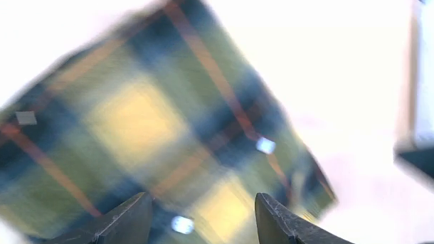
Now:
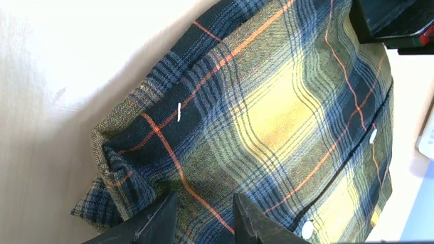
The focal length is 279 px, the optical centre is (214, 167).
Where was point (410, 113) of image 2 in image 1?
[371, 111]
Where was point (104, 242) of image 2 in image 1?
on the gripper
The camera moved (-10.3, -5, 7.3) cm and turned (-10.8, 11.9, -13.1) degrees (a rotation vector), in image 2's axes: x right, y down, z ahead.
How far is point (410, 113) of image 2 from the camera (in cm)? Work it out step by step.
Same point in image 1: (371, 111)
Lens distortion: small
Corrected for the turn = (371, 111) rotated by (10.8, -11.9, 13.1) degrees = (321, 92)
Parallax in x = 321 − 410 = -89 px
Pixels from centre = 321 − 214 = 107 px
Depth = (focal length × move right − pixels from centre × move ahead) ÷ parallax = (279 × (-10.3) − 107 × 7.3) ÷ (-89) = (-2873.7 − 781.1) ÷ (-89) = -3654.8 ÷ (-89) = 41.1 cm
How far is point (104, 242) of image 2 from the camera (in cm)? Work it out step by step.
Same point in image 1: it moves with the camera, so can't triangulate
Estimated depth ≈ 8.1 cm
